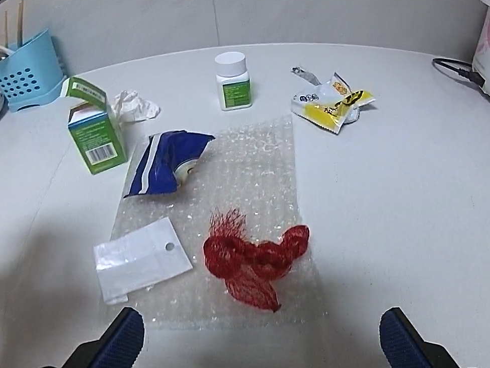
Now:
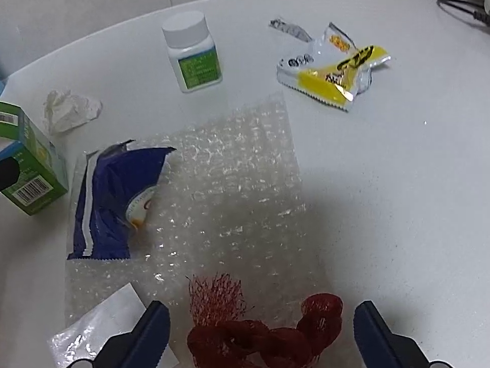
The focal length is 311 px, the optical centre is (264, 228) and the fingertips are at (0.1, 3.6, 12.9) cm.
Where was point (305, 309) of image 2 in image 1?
[286, 236]
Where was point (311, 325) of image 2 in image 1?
[288, 245]
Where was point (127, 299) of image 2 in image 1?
[163, 226]
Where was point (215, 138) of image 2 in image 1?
[241, 138]
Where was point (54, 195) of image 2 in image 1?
[116, 162]
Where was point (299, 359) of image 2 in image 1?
[276, 266]
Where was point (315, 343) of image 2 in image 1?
[288, 256]
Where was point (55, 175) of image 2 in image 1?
[121, 146]
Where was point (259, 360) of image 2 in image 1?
[249, 269]
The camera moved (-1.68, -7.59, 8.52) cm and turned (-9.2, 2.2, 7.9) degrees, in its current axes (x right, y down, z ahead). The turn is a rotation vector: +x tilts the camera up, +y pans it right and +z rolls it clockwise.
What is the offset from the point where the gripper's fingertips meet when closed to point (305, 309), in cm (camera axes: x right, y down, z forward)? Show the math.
Match in image 1: (286, 236)
Lens distortion: small
Corrected for the turn = (286, 236) rotated by (9.2, -2.2, -7.9) degrees = (272, 184)
Shift in y = 184 − 309 = -125 px
Pixels from centre = 184 − 228 = -44 px
Depth = (focal length × move down − pixels from centre × move ahead) / shift = (311 × (-7.59) − (-44) × 8.52) / (-125) = (-2360.49 − (-374.88)) / (-125) = -1985.61 / (-125) = 15.9 cm
Right of the camera = (x − centre x) × depth / focal length = (305 − 264) × 15.9 / 311 = 2.1 cm
Down from the camera = (y − centre y) × depth / focal length = (309 − 228) × 15.9 / 311 = 4.1 cm
Offset = (right, down, depth) − fingertips = (2.1, 4.1, 15.9) − (0.1, 3.6, 12.9) = (2.0, 0.5, 3.0) cm
Would closing now pinch that exact spot? no
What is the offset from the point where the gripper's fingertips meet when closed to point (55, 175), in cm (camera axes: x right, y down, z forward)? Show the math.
Match in image 1: (121, 146)
Lens distortion: large, but it has little effect on this depth
Corrected for the turn = (121, 146) rotated by (9.2, -2.2, -7.9) degrees = (84, 111)
Shift in y = 111 − 175 = -64 px
Pixels from centre = 111 − 228 = -117 px
Depth = (focal length × move down − pixels from centre × move ahead) / shift = (311 × (-7.59) − (-117) × 8.52) / (-64) = (-2360.49 − (-996.84)) / (-64) = -1363.65 / (-64) = 21.3 cm
Right of the camera ≈ -17.5 cm
Down from the camera ≈ -4.4 cm
Offset = (right, down, depth) − fingertips = (-17.5, -4.4, 21.3) − (0.1, 3.6, 12.9) = (-17.6, -8.0, 8.4) cm
Would closing now pinch that exact spot? no
